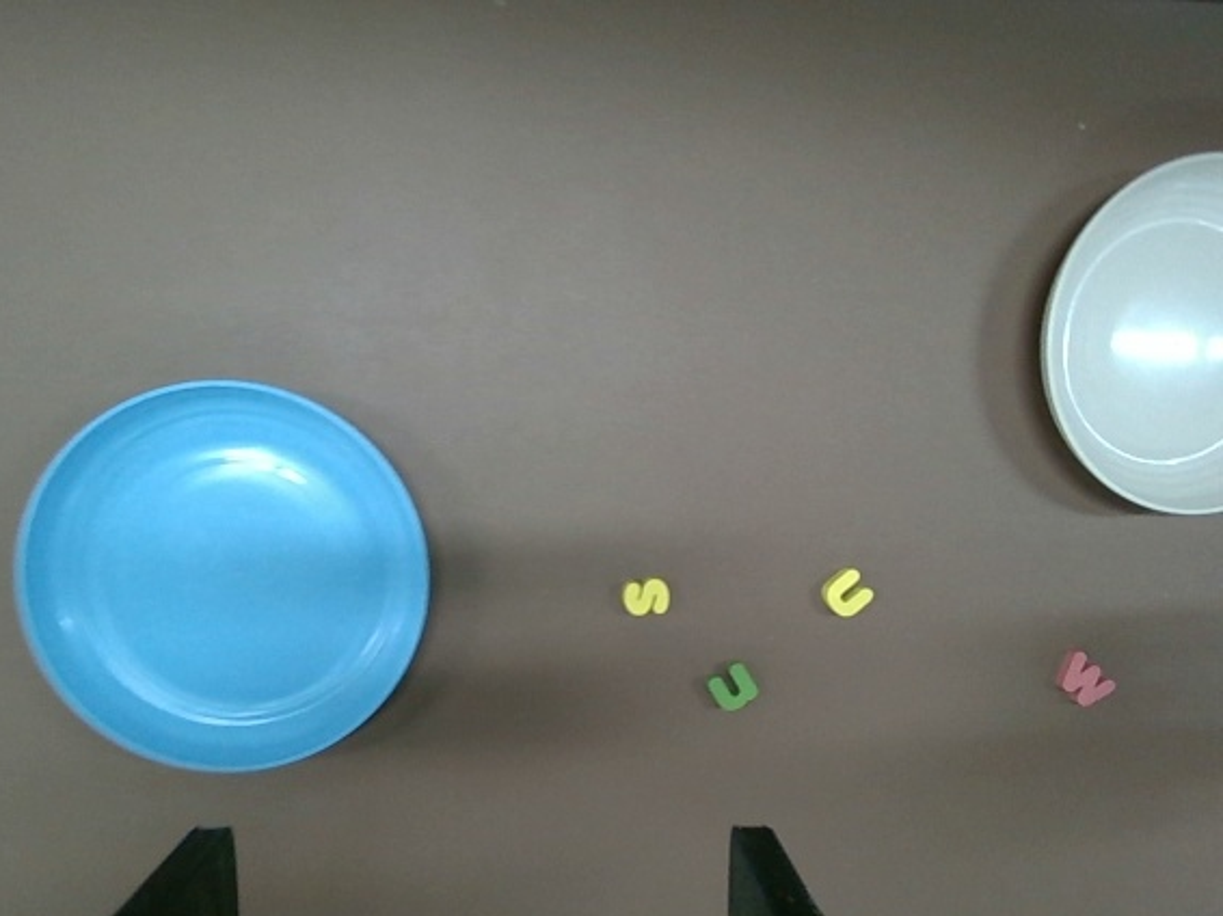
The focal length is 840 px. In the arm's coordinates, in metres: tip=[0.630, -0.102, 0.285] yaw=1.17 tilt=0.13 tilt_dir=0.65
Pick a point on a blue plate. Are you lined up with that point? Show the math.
Blue plate: at (221, 573)
Spot straight below the gripper: (460, 563)
Gap right in the image: about -0.122 m
Gap up in the image: about 0.001 m
Image right, in the arm's axes = (cos(yaw), sin(yaw)) = (cos(1.17), sin(1.17)) = (0.390, 0.921)
Image up, in the arm's axes = (-sin(yaw), cos(yaw)) = (-0.921, 0.390)
Move = gap right * image right + gap up * image up = -0.122 * (0.390, 0.921) + 0.001 * (-0.921, 0.390) = (-0.049, -0.112) m
Target = tip + move = (0.630, -0.102) + (-0.049, -0.112) = (0.581, -0.214) m
Distance to move = sqrt((-0.049)^2 + (-0.112)^2) = 0.122 m
Lined up (within 0.02 m)? 0.122 >= 0.02, so no
